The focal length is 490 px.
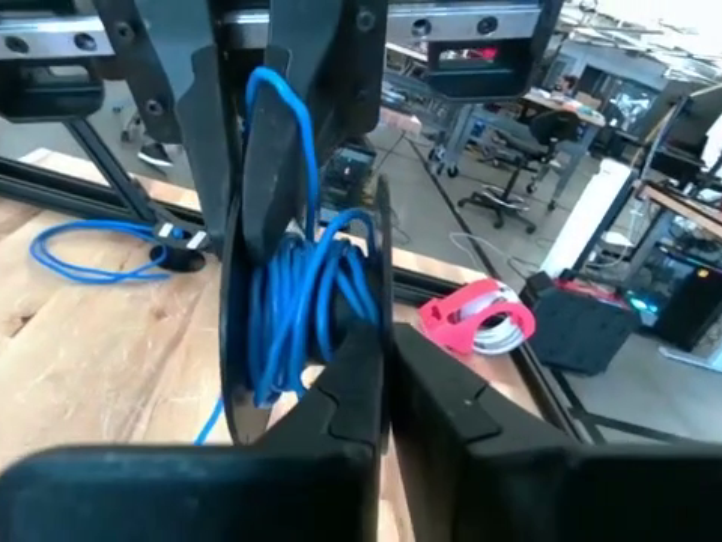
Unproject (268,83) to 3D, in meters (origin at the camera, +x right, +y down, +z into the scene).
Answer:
(-0.023, -0.046, 0.118)

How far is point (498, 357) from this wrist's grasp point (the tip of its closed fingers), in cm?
56.5

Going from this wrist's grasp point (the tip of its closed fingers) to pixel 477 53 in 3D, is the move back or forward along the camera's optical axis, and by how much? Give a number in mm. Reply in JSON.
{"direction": "forward", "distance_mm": 66}

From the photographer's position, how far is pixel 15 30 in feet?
0.468

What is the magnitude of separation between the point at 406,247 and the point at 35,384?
264.7 centimetres

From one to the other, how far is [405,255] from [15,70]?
0.703 meters

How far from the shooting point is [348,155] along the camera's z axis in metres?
2.593

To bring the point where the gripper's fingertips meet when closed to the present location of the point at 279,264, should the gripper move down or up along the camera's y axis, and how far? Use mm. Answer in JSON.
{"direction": "up", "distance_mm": 19}

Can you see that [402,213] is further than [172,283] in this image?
Yes

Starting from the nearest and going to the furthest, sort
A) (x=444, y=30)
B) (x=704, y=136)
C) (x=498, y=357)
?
(x=444, y=30) → (x=498, y=357) → (x=704, y=136)

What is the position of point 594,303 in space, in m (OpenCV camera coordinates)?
(0.999, 0.138, 2.112)

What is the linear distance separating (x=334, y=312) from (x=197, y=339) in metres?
0.392

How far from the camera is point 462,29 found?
165mm

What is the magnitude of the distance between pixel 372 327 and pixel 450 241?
3.236 meters

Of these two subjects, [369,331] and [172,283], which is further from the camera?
[172,283]

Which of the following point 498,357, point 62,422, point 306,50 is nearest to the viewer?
point 306,50

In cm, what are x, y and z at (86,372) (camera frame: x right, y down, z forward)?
(-23.0, 8.5, 39.1)

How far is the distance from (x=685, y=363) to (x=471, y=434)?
333.4cm

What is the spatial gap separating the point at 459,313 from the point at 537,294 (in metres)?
1.595

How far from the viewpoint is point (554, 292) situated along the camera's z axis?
2062mm

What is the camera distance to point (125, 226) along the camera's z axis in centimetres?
59.0

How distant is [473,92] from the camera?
0.178m

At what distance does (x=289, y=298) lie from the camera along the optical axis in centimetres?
12.1

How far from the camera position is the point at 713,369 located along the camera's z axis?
2.858m

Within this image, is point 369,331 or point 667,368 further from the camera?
point 667,368

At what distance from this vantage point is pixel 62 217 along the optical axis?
1.905 feet

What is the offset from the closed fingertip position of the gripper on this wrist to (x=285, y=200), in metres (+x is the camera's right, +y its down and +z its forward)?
(-0.025, -0.036, 0.018)
